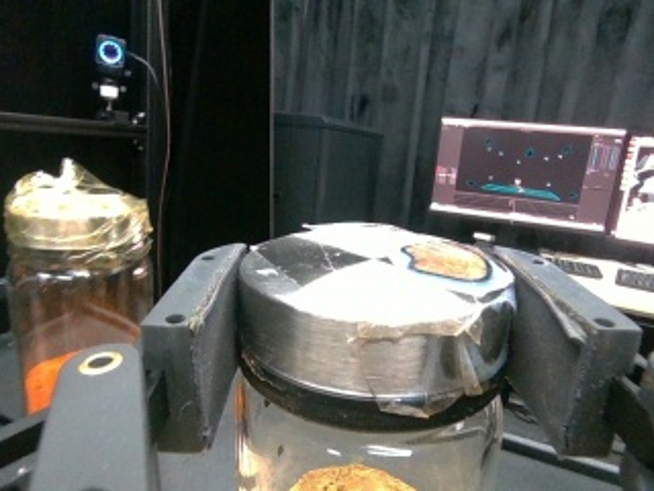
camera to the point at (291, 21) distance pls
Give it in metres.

~2.267 m

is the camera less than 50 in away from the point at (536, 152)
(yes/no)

No

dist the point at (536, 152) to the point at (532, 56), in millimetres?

~472 mm

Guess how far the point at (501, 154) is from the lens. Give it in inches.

~71.8 in

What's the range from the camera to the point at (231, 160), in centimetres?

~129.0 cm

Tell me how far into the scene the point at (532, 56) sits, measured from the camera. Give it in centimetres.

~191.2 cm

